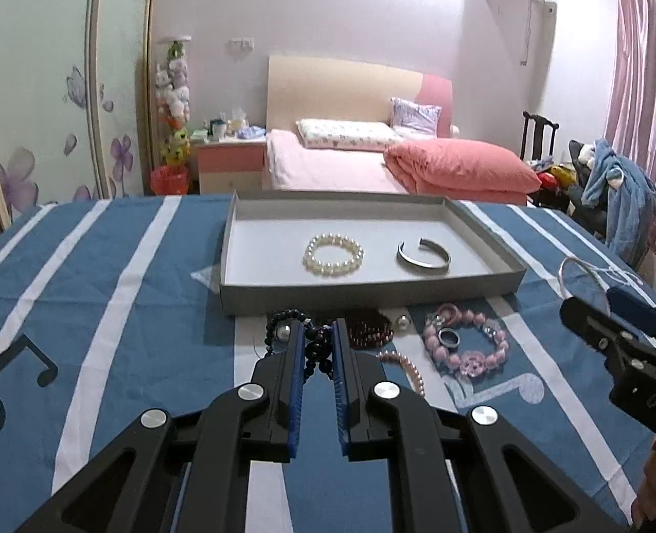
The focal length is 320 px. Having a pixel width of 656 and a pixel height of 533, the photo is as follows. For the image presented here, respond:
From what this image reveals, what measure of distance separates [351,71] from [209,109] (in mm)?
1051

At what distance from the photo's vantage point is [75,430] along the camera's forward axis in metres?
0.143

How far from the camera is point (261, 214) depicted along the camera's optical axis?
0.413 metres

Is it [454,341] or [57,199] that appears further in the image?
[57,199]

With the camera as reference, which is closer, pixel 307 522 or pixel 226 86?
pixel 307 522

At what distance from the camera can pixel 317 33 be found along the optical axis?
1.793 meters

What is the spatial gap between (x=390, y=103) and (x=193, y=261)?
2.249 m

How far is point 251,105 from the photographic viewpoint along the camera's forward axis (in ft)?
6.542

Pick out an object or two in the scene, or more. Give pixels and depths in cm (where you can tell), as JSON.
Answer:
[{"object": "grey tray", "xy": [371, 295], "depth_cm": 27.5}, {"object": "small pearl", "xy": [403, 323], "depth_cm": 27.2}, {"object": "pink pearl bracelet", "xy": [404, 364]}, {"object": "white pearl bracelet", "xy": [333, 254]}, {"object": "dark red bracelet", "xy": [371, 331]}, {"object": "bed", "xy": [371, 163], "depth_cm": 168.9}]

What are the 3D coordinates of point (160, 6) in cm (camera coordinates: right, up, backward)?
(-113.6, 176.5, -138.7)

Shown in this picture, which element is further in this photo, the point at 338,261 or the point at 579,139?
the point at 579,139

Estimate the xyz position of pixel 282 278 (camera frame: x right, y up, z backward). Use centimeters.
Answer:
(-4.5, -1.2, -31.4)

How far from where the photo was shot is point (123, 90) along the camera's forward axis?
1.340 meters

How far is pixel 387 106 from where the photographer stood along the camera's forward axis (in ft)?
6.982

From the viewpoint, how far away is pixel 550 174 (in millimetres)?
1904

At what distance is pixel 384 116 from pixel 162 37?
5.677 feet

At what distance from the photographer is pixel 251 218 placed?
40.8 cm

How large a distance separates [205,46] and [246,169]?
3.173 feet
